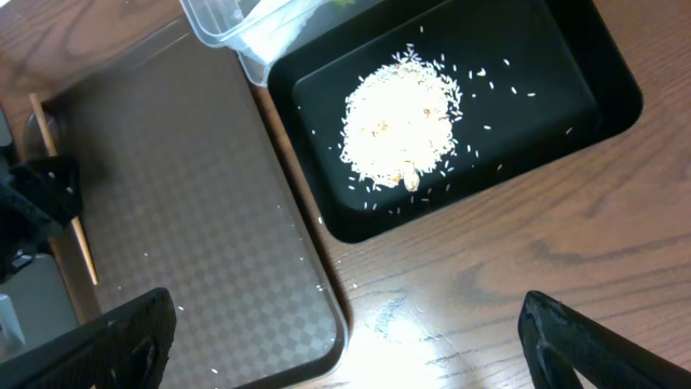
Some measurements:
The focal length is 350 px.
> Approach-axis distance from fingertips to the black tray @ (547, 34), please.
That'd be 10.7 inches.
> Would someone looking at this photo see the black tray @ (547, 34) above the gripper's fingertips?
Yes.
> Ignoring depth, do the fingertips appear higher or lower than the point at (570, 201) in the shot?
In the shot, the fingertips appear lower than the point at (570, 201).
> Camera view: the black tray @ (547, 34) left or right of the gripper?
Going by the photo, right.
